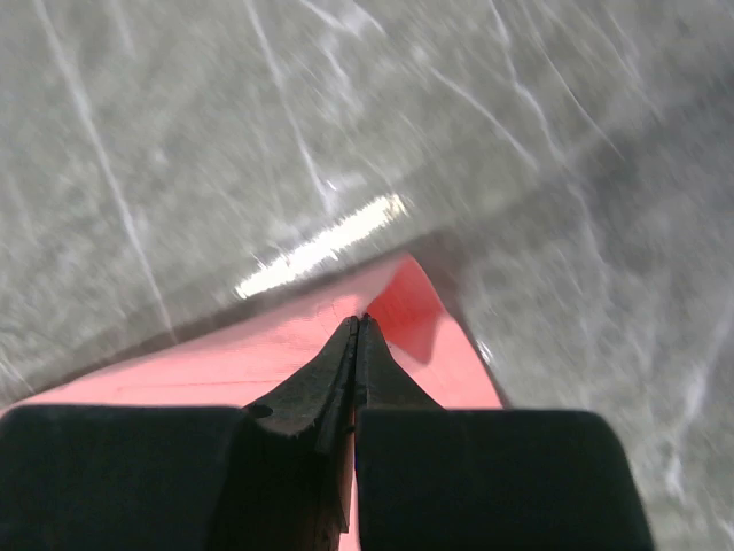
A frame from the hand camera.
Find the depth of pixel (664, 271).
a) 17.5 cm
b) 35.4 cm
a
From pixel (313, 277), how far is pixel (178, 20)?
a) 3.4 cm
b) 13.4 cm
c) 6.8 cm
b
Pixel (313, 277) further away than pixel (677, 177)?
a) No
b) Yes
b
